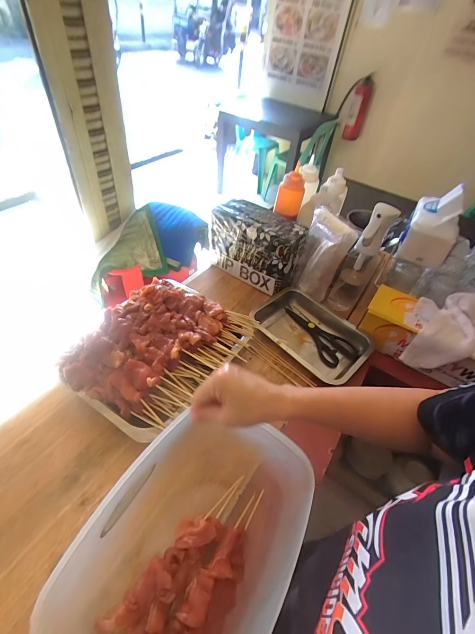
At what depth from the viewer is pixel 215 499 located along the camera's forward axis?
48.8 centimetres

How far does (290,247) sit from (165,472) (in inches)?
20.25

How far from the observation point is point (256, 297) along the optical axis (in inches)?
32.52

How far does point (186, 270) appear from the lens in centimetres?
139.8

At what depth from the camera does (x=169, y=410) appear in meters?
0.513

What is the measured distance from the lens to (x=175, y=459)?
19.71 inches

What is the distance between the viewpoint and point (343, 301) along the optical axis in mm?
813

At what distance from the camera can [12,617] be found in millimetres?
370

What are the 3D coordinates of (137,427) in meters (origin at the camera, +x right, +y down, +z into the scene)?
(-0.158, 0.175, 0.483)

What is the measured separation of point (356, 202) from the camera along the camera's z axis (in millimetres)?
1658

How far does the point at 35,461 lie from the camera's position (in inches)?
18.97

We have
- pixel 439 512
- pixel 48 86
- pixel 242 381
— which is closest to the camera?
pixel 439 512

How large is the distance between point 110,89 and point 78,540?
4.221 feet

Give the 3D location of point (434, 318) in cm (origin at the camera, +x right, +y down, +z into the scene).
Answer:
(41.3, 0.3, 64.1)

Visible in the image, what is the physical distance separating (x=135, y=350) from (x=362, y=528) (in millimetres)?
404

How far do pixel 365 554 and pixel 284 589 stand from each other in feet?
0.535

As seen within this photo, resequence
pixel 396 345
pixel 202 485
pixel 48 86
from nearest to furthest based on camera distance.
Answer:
pixel 202 485 < pixel 396 345 < pixel 48 86

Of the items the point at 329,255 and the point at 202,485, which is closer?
the point at 202,485

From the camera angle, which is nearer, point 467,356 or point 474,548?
point 474,548

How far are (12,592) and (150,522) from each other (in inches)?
6.83

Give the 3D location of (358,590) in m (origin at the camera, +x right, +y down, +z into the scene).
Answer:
(0.084, 0.189, 0.212)

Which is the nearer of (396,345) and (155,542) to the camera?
(155,542)

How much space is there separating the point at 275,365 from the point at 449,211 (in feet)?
1.696
